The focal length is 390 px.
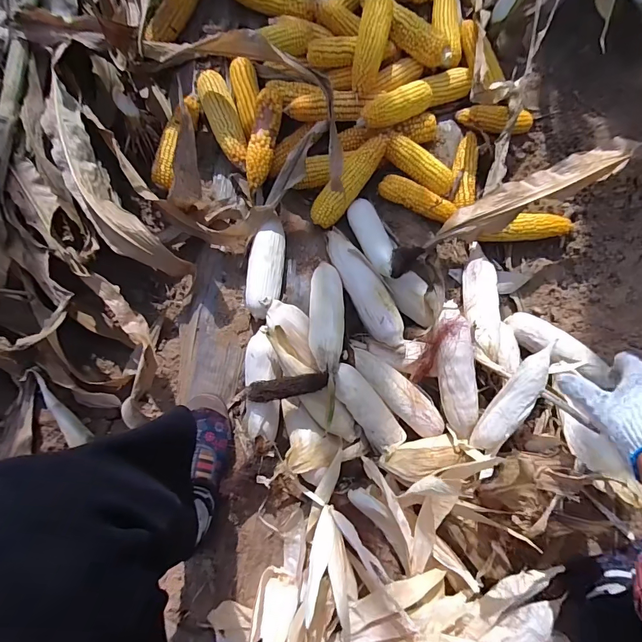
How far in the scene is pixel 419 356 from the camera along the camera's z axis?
636 millimetres

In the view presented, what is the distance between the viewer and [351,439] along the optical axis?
64.0 centimetres

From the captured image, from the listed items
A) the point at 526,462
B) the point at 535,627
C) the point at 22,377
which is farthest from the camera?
the point at 22,377

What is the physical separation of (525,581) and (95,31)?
1097 mm

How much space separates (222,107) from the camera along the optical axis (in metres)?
0.715

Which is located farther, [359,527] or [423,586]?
[359,527]

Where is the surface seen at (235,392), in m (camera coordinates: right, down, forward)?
(-0.147, 0.124, 0.674)

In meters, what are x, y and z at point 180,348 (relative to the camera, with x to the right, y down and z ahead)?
(-0.253, 0.049, 0.702)

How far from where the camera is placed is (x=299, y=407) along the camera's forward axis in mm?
632

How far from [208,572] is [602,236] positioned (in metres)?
0.905

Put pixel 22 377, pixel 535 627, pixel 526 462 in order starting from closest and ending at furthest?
1. pixel 526 462
2. pixel 535 627
3. pixel 22 377

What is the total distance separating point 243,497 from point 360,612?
0.793 ft

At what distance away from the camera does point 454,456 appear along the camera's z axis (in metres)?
0.607

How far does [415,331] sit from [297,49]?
56.6cm

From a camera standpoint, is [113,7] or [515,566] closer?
[515,566]

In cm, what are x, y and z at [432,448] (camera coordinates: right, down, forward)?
(17.4, 20.0, 61.1)

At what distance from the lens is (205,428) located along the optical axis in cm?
61.4

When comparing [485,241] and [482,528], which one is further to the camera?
[485,241]

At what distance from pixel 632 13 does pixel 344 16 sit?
0.510 metres

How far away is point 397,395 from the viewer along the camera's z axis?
62.1cm

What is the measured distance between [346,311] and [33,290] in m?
0.501

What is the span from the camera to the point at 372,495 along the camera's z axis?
62.9 centimetres

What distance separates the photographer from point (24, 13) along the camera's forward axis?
65.0 centimetres
